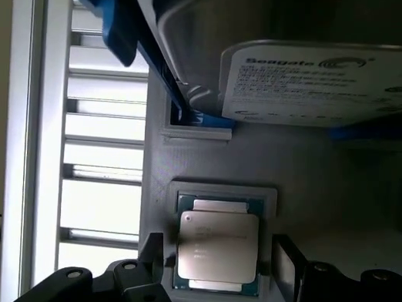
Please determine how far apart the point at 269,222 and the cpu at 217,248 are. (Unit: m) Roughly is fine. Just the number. 0.03
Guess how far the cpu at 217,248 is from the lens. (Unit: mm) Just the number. 157
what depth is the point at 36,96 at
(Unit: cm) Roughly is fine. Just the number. 18
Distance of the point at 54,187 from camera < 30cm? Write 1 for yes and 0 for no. 1
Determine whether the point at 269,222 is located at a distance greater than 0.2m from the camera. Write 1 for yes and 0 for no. 0
